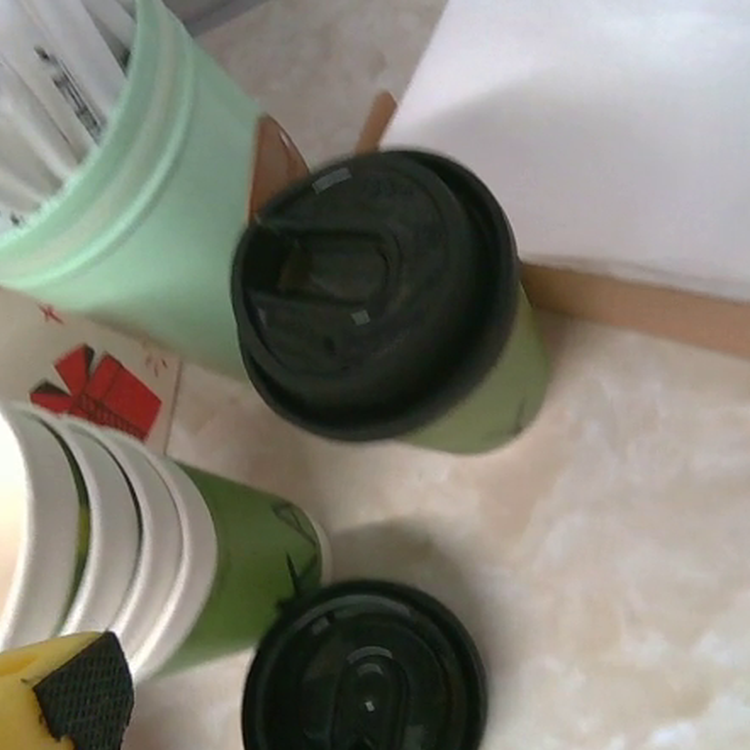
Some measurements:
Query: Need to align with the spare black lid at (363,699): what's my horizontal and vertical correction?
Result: Left by 32 millimeters, down by 133 millimeters
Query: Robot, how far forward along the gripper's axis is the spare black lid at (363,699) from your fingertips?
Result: 110 millimeters
